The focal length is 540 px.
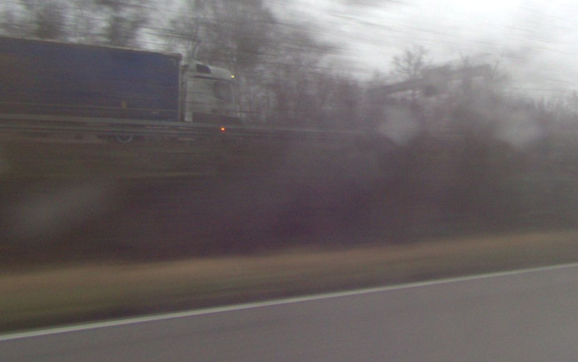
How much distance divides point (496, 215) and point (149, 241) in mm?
8453

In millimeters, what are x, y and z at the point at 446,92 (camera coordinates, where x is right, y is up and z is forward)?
(3906, 2101, 13001)

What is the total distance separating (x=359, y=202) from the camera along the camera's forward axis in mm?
12924

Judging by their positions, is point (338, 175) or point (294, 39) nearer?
point (338, 175)

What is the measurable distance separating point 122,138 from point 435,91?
7536 millimetres

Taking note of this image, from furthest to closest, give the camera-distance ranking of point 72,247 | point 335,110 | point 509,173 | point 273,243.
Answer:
point 509,173 → point 335,110 → point 273,243 → point 72,247

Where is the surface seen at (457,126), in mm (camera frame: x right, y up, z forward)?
(4274, 1324, 13282)

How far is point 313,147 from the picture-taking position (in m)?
11.7

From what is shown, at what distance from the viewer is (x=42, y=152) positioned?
10.6 m

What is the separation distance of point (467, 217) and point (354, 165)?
3.08 m

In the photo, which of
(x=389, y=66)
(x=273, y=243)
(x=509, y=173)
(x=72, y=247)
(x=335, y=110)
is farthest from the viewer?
(x=389, y=66)

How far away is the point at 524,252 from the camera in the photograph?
760cm

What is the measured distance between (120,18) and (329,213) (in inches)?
300

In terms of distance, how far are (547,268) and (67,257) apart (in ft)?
25.3

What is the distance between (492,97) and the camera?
1632 cm

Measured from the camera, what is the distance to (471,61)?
16.5 m

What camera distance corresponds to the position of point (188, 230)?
9.93m

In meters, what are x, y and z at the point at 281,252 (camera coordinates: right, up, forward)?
(-0.09, -1.08, 8.64)

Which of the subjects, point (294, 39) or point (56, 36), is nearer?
point (56, 36)

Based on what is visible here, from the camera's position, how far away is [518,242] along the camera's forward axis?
836 centimetres

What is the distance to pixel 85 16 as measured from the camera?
1132 centimetres

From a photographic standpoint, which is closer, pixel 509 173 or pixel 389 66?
pixel 509 173

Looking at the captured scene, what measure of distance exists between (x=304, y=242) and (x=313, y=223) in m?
0.65
